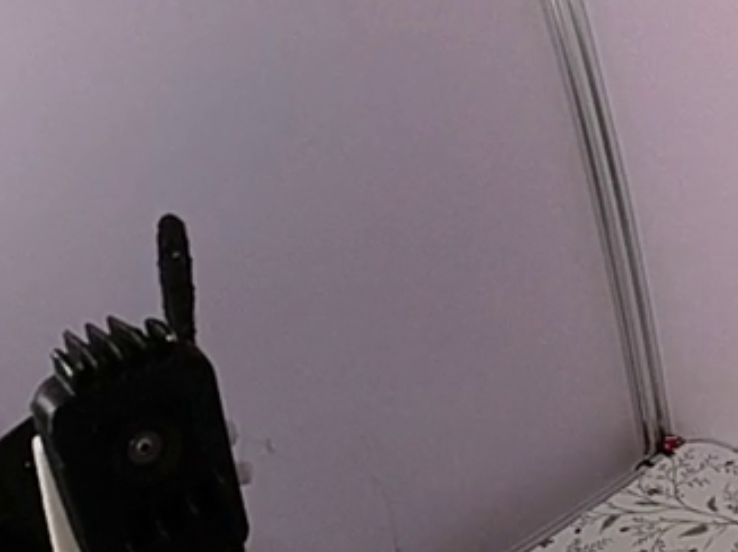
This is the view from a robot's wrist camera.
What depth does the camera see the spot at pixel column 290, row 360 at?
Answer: Roughly 70.0 centimeters from the viewpoint.
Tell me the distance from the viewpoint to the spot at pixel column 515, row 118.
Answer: Roughly 78.2 centimeters.
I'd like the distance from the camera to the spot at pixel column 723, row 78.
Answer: Its depth is about 65.0 centimeters.
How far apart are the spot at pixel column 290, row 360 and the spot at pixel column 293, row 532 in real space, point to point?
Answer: ~17.0 centimeters
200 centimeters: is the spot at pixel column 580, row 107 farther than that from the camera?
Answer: No
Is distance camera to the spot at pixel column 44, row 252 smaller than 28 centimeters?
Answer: No
